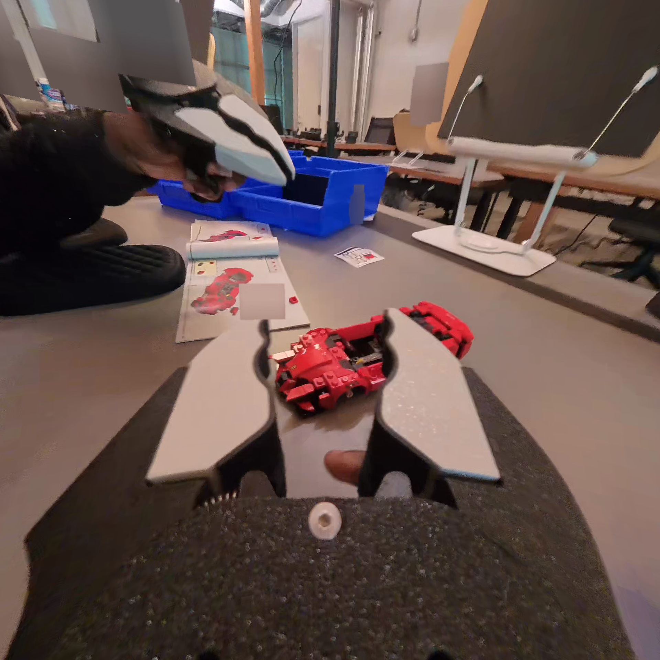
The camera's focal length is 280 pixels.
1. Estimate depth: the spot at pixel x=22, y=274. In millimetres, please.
Maybe 289 mm.
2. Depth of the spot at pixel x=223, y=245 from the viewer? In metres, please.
0.392 m from the camera.
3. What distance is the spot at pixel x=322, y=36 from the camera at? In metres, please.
Roughly 4.867 m.
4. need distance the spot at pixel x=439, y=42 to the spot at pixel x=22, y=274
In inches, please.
Around 226.4 in, point to point.
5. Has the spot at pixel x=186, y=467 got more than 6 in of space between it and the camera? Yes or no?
No.
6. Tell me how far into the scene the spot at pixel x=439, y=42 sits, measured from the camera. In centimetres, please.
Roughly 393.7 cm from the viewpoint.
